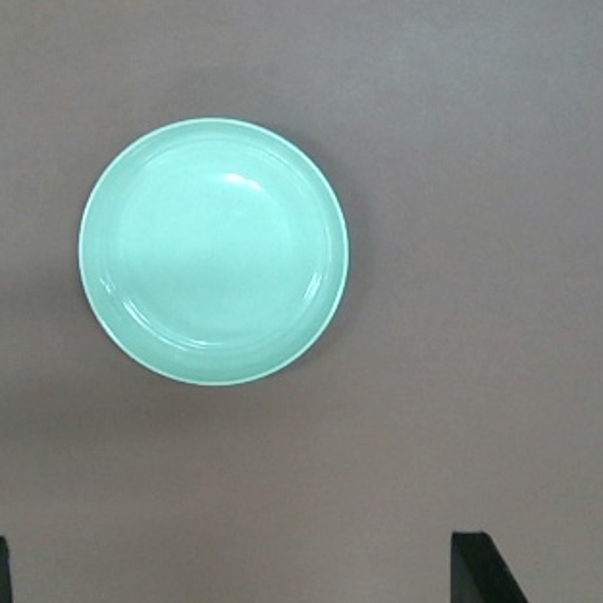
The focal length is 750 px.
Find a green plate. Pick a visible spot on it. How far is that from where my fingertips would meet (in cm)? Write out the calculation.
Where the fingertips would meet: pixel (230, 548), depth ≈ 16.4 cm
Green plate: pixel (214, 253), depth ≈ 57.2 cm
Forward = object depth - fingertip depth = 57.2 - 16.4 = 40.8 cm
Right of the fingertips ≈ -3.9 cm
Down from the fingertips ≈ -7.8 cm
Straight-line distance = sqrt(forward^2 + right^2 + down^2) = sqrt(40.8^2 + (-3.9)^2 + (-7.8)^2) = 41.7 cm
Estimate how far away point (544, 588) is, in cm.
61.9
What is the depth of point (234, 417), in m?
0.599
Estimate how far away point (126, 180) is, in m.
0.556
